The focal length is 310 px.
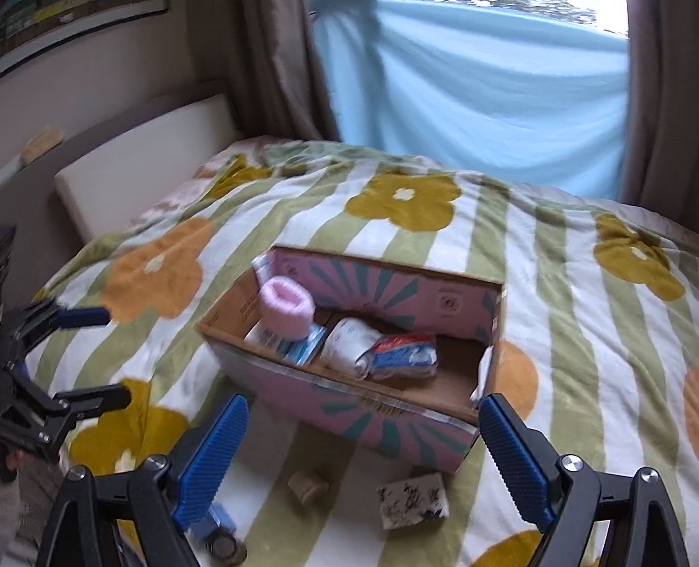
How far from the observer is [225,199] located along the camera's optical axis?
2.172ft

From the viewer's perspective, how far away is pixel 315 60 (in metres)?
0.905

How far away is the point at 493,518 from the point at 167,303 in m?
0.591

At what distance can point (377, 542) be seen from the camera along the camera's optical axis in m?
0.221

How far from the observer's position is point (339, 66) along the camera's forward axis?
0.985 metres

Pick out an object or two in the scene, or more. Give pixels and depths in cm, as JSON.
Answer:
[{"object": "light blue cloth", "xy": [472, 98], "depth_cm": 85.9}, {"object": "padded cream headboard", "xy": [146, 169], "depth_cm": 74.6}, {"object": "bed", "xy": [589, 322], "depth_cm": 37.5}]

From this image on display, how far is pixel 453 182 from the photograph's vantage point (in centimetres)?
70.9

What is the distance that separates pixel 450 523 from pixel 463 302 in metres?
0.242

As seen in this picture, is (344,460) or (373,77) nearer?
(344,460)

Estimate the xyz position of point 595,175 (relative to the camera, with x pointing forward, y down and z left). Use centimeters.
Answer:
(76.9, -39.5, -82.1)

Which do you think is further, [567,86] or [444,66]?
[444,66]

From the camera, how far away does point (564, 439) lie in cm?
24.2

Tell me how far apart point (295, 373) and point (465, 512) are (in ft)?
0.699

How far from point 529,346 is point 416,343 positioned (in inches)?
6.17

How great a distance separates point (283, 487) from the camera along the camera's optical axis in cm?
28.1

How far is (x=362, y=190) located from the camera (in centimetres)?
74.8

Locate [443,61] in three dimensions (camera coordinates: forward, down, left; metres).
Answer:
(0.817, -0.755, -0.301)

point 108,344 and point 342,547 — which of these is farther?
point 108,344
